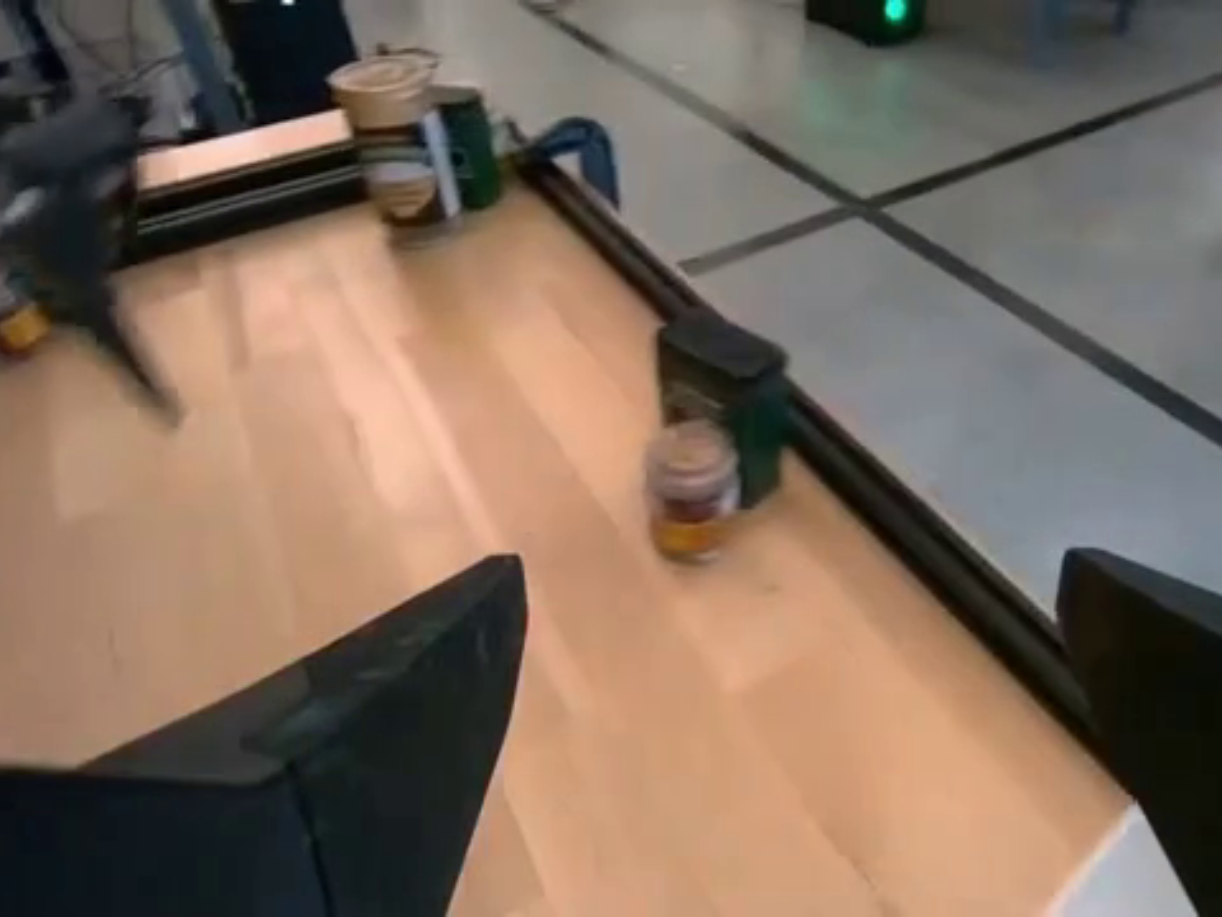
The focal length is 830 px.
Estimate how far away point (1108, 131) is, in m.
2.685
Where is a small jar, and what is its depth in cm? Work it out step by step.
Location: (693, 487)
Opposite edges: (692, 421), (692, 561)
Size in the image = 561 − 421 = 140 px
Real size ≈ 6.4 cm
Distance = focal length × real size / size in the image = 830 × 6.4 / 140 = 37.9 cm
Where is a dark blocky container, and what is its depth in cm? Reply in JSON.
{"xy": [721, 368], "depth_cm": 35.0}
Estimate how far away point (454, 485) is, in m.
0.419
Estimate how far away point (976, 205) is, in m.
2.362
